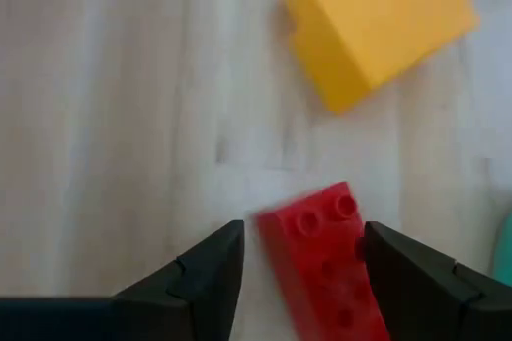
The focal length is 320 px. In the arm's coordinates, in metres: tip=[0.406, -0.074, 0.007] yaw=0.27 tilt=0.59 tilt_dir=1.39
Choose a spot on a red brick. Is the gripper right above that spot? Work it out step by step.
Red brick: at (326, 266)
Where the gripper would land: (305, 233)
Offset right in the picture ≈ 0.007 m
Offset up in the picture ≈ -0.011 m
Picture right, in the arm's axes = (cos(yaw), sin(yaw)) = (cos(0.27), sin(0.27)) = (0.964, 0.267)
Picture up, in the arm's axes = (-sin(yaw), cos(yaw)) = (-0.267, 0.964)
Move = offset right × picture right + offset up × picture up = 0.007 × (0.964, 0.267) + (-0.011) × (-0.267, 0.964) = (0.010, -0.009) m
Target = tip + move = (0.406, -0.074) + (0.010, -0.009) = (0.416, -0.083) m
Length of the move = √(0.010² + (-0.009)²) = 0.013 m
Lined up (within 0.02 m)? 0.013 < 0.02, so yes
